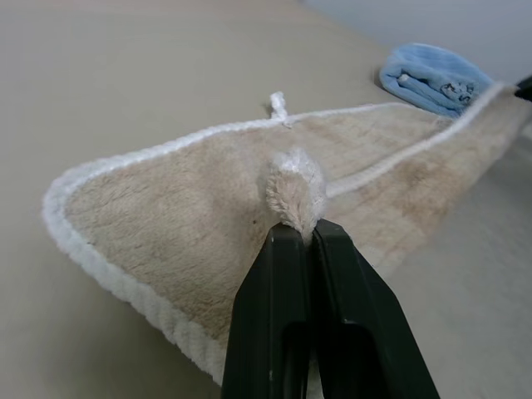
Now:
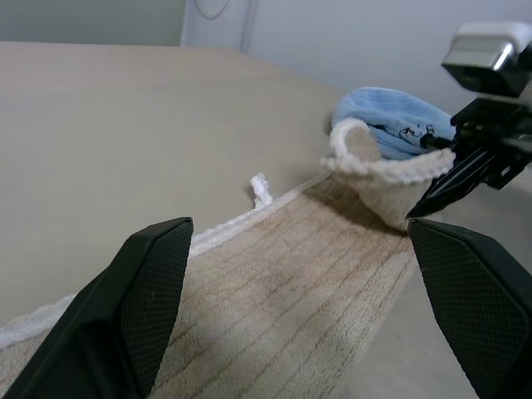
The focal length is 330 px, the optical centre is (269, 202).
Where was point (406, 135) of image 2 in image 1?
[446, 90]
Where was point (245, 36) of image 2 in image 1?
out of view
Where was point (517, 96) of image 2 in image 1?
out of view
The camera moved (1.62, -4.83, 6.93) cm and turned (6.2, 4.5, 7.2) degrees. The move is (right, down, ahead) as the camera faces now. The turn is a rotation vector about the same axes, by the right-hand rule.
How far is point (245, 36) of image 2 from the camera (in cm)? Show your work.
Same point in image 1: out of view, so can't triangulate
Estimated depth: about 94.4 cm
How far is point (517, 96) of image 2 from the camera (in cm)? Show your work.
Same point in image 1: out of view, so can't triangulate
Estimated depth: about 21.3 cm
